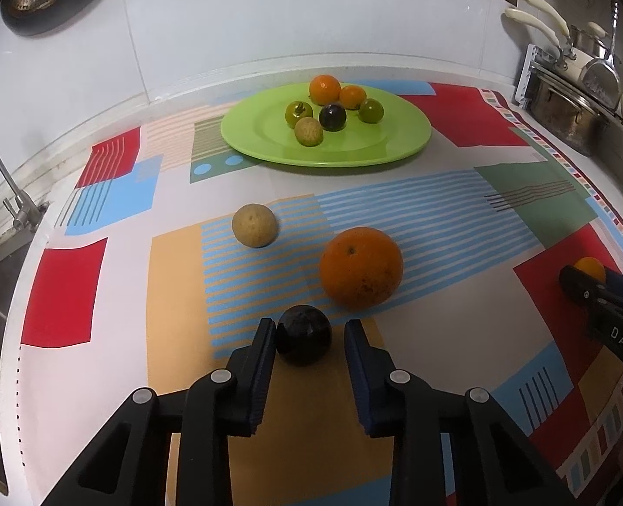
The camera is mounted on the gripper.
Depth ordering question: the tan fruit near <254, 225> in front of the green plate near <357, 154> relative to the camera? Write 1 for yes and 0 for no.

1

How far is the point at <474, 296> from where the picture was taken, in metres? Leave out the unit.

0.139

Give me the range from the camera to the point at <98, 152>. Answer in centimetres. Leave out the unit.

26.0

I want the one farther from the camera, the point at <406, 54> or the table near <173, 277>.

point at <406, 54>

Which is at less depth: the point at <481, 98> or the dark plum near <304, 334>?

dark plum near <304, 334>

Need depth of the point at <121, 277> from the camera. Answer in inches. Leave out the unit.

6.1

